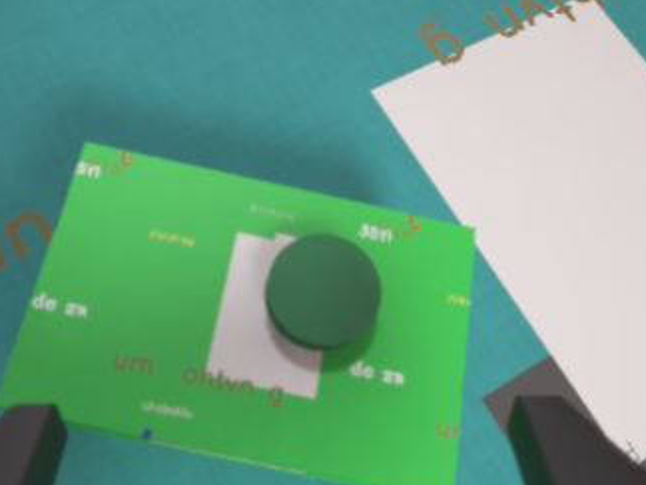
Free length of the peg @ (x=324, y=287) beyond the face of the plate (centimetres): 0.7
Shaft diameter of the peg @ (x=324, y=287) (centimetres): 2.6
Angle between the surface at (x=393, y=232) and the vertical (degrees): 90
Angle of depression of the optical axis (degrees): 67
